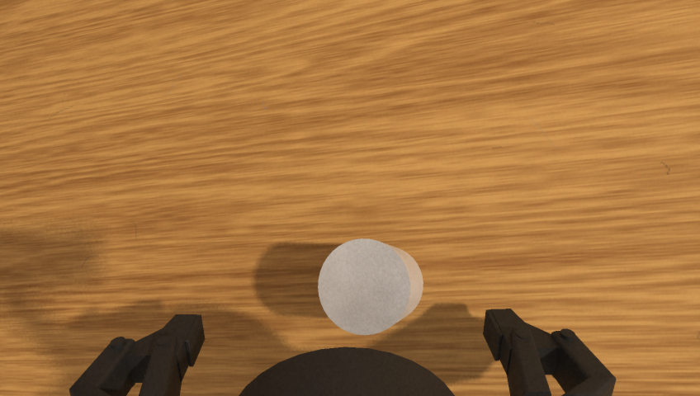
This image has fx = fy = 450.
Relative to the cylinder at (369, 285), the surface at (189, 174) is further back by 7.8 centimetres.
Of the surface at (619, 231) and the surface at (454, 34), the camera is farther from the surface at (454, 34).
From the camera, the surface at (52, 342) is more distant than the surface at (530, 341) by 9.2 centimetres.
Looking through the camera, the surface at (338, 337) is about 20.0 centimetres away.
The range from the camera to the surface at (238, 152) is 22.8 centimetres.
